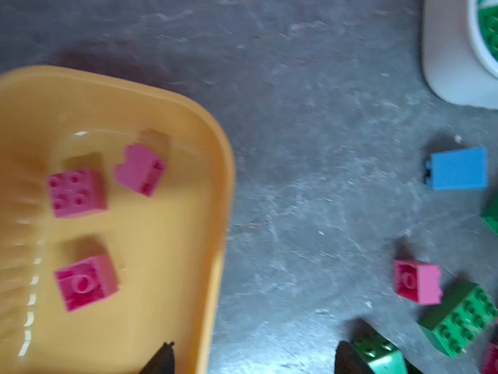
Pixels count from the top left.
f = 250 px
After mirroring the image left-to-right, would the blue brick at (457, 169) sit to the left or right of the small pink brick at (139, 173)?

left

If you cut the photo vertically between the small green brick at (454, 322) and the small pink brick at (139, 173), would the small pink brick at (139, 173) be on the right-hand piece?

no

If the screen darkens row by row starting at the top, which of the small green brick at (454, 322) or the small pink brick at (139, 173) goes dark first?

the small pink brick

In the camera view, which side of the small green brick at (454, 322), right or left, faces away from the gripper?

right

